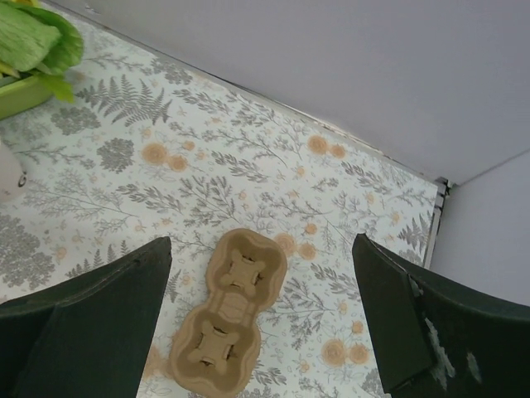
Q: lateral offset of the moulded pulp holder at (214,354) from the end effector's fingertips. Use m. Round it. Use a full sentence.
Answer:
The sideways correction needed to align the end effector with the moulded pulp holder at (214,354) is 0.07 metres left.
Measured only along the gripper's pointing direction, how far away from the fingertips is the moulded pulp holder at (214,354) in m? Round it. Use a full sentence.
Answer:
To be level with the moulded pulp holder at (214,354), the gripper must still advance 0.04 metres.
